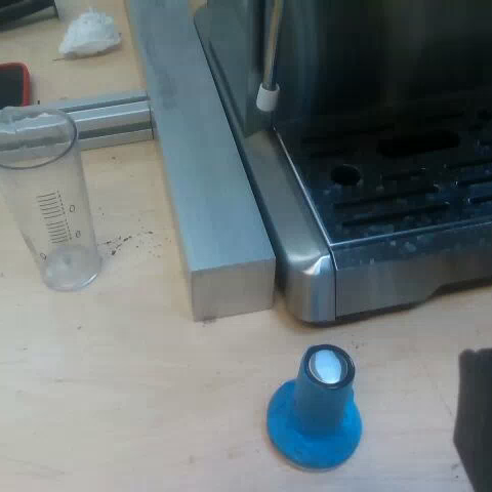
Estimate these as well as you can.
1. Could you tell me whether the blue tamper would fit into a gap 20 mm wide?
Nope.
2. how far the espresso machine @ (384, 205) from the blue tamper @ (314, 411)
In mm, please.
About 140 mm.
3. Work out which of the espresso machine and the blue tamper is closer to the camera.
The blue tamper.
